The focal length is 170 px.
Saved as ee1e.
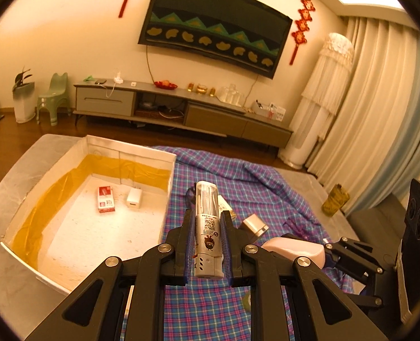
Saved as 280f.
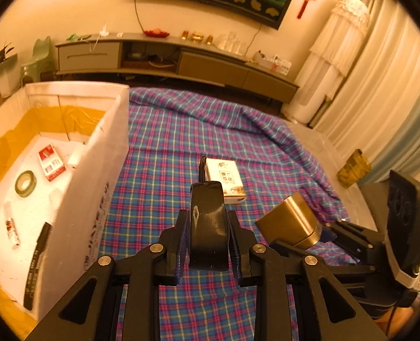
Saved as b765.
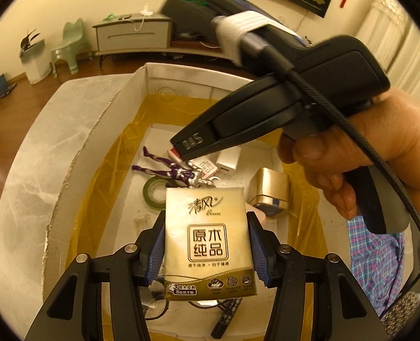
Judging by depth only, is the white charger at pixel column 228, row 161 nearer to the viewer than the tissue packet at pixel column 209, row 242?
No

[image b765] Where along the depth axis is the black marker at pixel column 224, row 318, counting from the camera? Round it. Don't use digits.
Six inches

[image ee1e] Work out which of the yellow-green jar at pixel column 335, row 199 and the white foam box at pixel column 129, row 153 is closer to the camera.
The white foam box

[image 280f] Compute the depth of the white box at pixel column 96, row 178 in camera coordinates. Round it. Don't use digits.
Five inches

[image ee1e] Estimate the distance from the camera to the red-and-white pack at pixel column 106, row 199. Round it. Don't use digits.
Thirteen inches

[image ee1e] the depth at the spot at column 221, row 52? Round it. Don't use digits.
Fifty-three inches

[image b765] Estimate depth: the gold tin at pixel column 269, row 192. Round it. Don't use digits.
Eight inches

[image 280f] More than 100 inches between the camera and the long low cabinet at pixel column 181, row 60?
No

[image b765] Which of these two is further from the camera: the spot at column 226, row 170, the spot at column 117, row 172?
The spot at column 226, row 170

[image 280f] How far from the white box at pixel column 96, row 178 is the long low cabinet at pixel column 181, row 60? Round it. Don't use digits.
Fifty-one inches

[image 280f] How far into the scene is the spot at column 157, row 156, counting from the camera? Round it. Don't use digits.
Eleven inches

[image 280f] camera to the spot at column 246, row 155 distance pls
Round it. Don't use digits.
Fourteen inches

